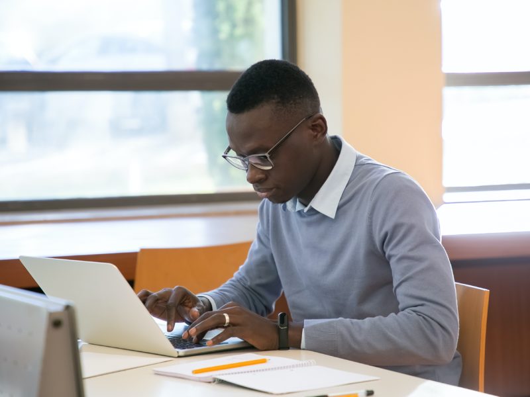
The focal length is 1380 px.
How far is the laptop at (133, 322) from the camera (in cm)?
210.0
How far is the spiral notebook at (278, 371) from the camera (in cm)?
192.2
